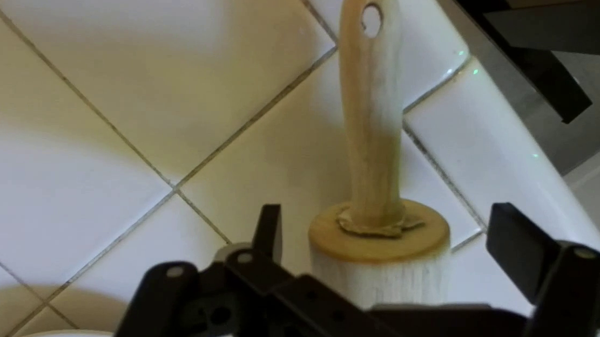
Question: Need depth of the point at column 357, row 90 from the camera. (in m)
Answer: about 0.139 metres

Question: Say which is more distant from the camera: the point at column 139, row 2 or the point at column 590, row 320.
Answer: the point at column 139, row 2

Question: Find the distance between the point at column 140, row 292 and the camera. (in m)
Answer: about 0.101 metres

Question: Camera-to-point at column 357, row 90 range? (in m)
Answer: about 0.139 metres

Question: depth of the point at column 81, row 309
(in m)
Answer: about 0.232 metres

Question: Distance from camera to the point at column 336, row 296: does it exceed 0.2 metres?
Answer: no

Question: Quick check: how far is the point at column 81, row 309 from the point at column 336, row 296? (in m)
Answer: about 0.201 metres

